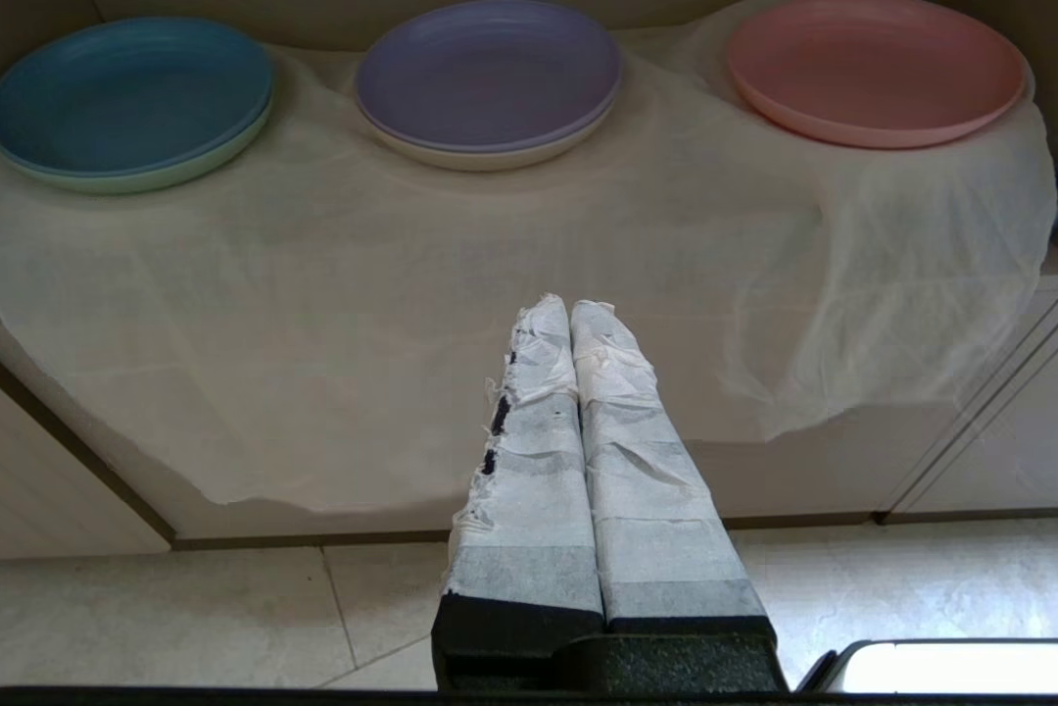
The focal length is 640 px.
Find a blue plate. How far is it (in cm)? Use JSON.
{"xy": [128, 96], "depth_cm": 51.3}
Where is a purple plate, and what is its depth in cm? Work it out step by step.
Position in the image: (490, 76)
Opposite edges: (357, 76), (620, 76)
Apparent size = 620 − 357 = 263 px
True size ≈ 20.3 cm
Distance from the camera = focal length × true size / apparent size = 640 × 20.3 / 263 = 49.4 cm
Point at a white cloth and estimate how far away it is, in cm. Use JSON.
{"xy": [264, 310], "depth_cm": 42.6}
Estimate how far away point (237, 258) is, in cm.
42.7
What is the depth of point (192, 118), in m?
0.492
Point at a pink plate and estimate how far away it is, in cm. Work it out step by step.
Position in the image: (887, 75)
Opposite edges: (732, 74), (1024, 74)
Apparent size = 1024 − 732 = 292 px
True size ≈ 20.2 cm
Distance from the camera = focal length × true size / apparent size = 640 × 20.2 / 292 = 44.3 cm
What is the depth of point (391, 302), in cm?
42.4
